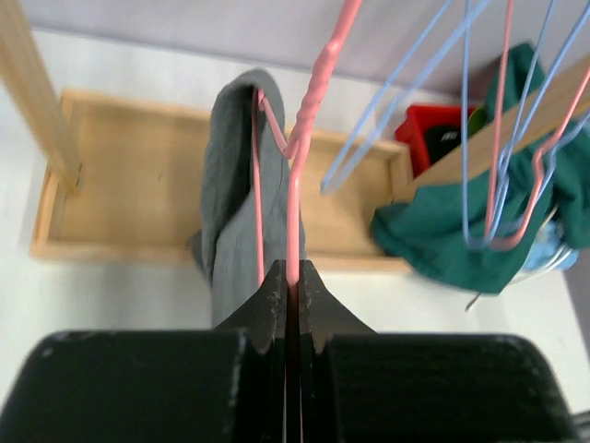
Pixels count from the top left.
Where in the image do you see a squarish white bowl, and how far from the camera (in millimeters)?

no squarish white bowl in view

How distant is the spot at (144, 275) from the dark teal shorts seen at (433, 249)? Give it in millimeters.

about 430 mm

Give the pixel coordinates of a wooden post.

(37, 92)

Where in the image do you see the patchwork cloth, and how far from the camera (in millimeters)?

not in view

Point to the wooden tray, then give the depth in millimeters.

(120, 185), 534 mm

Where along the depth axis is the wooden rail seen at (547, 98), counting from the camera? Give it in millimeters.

about 396 mm

